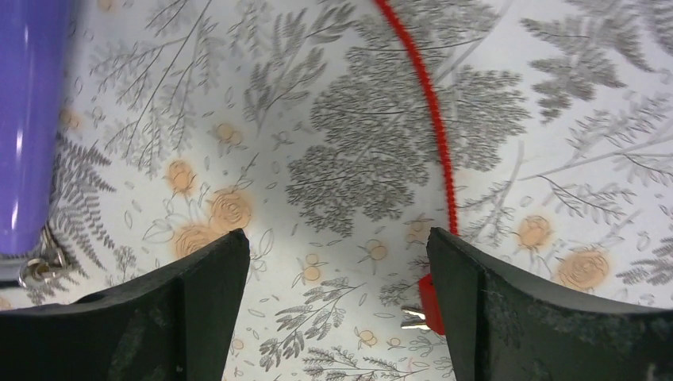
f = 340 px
How far should you strafe to line up with the purple marker @ (33, 19)? Tell me briefly.
Answer: Roughly 15.5cm to the left.
How far away along the pointing direction is the purple marker @ (33, 19) from the gripper fingertips? Tell me briefly.
Answer: Approximately 9.7cm.
